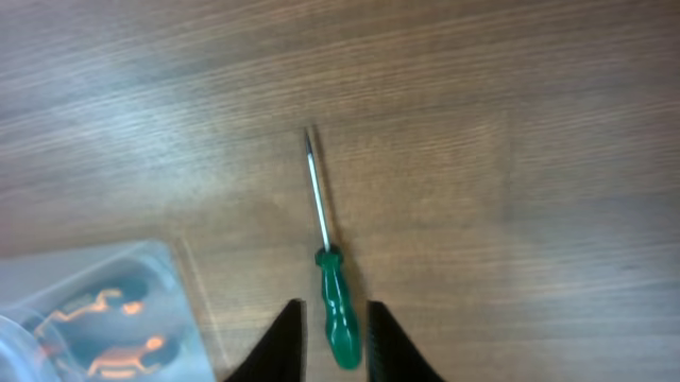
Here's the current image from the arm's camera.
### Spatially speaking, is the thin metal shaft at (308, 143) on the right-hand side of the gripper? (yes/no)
No.

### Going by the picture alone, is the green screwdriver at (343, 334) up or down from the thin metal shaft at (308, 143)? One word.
down

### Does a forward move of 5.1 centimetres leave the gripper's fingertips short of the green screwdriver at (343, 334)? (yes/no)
Yes.

